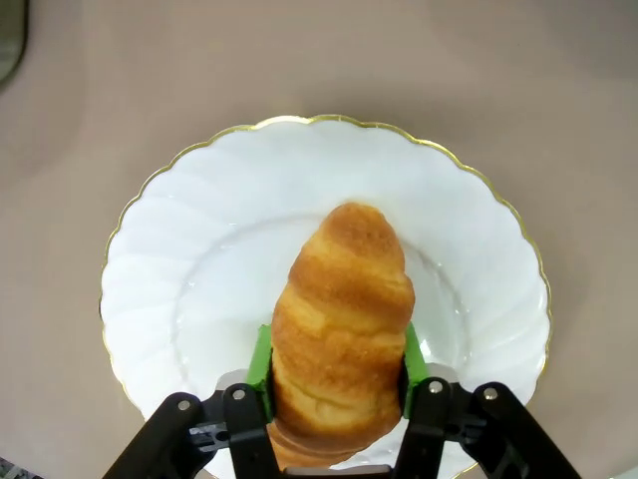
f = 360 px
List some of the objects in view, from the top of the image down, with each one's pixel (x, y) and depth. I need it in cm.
white plate: [204, 252], 14.9 cm
dark green object: [415, 367], 12.1 cm

